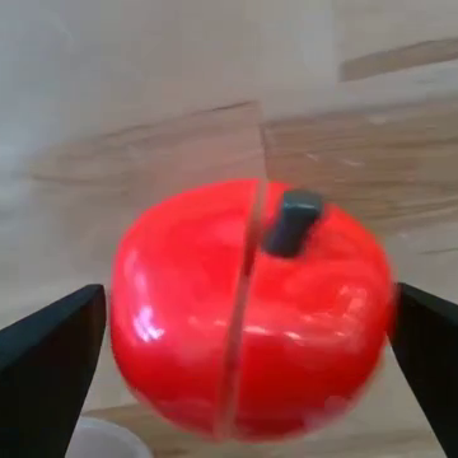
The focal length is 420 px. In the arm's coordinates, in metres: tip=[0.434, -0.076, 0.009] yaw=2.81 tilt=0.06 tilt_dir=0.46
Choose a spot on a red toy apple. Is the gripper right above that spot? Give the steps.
Red toy apple: pixel (255, 288)
Spot straight below the gripper: (246, 300)
Error right in the picture ≈ -0.001 m
Error up in the picture ≈ 0.020 m
Picture right, in the arm's axes = (cos(yaw), sin(yaw)) = (cos(2.81), sin(2.81)) = (-0.946, 0.326)
Picture up, in the arm's axes = (-sin(yaw), cos(yaw)) = (-0.326, -0.946)
Move = error right × picture right + error up × picture up = -0.001 × (-0.946, 0.326) + 0.020 × (-0.326, -0.946) = (-0.006, -0.019) m
Target = tip + move = (0.434, -0.076) + (-0.006, -0.019) = (0.428, -0.095) m
Distance to move = √((-0.006)² + (-0.019)²) = 0.01992 m
Lined up (within 0.02 m)? 0.01992 < 0.02, so yes
